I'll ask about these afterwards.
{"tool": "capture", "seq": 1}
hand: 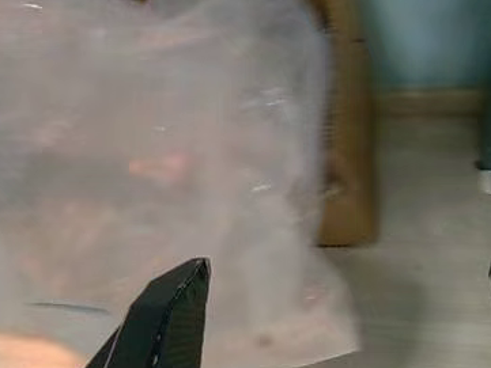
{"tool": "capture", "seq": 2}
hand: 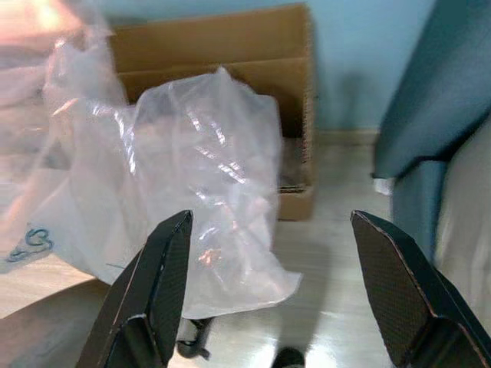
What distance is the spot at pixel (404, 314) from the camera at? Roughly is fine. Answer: It's roughly 8 cm from the lens.
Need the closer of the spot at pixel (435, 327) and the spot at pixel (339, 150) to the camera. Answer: It's the spot at pixel (435, 327).
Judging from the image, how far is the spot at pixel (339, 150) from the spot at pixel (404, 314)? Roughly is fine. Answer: It comes to 75 cm.
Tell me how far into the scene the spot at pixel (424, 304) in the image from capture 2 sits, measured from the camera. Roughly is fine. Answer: Roughly 7 cm from the viewpoint.
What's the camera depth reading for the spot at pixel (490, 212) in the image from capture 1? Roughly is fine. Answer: About 73 cm.
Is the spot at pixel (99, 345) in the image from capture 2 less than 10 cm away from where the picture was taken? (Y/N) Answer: Y
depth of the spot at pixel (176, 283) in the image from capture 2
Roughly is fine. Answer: 9 cm or so.
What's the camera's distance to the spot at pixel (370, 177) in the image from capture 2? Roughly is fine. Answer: The spot at pixel (370, 177) in the image from capture 2 sits about 76 cm away.
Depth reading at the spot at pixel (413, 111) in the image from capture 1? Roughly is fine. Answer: 82 cm, roughly.
